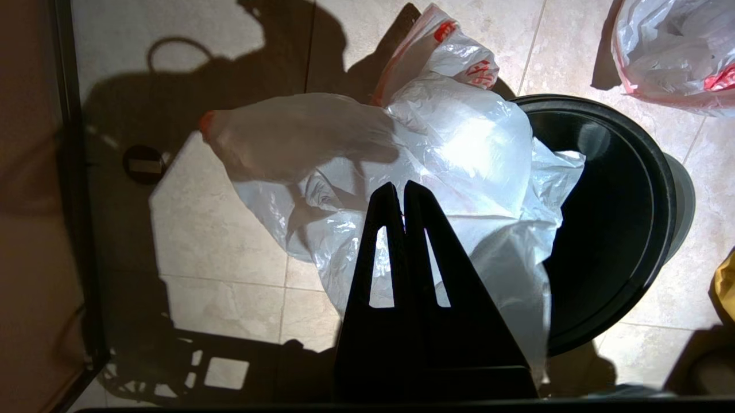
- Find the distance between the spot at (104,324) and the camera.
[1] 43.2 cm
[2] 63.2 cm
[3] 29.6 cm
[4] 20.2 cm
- 2
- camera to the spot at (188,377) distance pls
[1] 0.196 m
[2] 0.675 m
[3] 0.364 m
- 2
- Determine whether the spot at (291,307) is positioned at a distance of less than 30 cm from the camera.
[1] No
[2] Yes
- 1
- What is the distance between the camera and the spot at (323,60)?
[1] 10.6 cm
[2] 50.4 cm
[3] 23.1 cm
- 2
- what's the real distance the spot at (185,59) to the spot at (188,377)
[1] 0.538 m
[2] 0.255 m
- 1
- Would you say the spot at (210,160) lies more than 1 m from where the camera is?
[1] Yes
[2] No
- 2
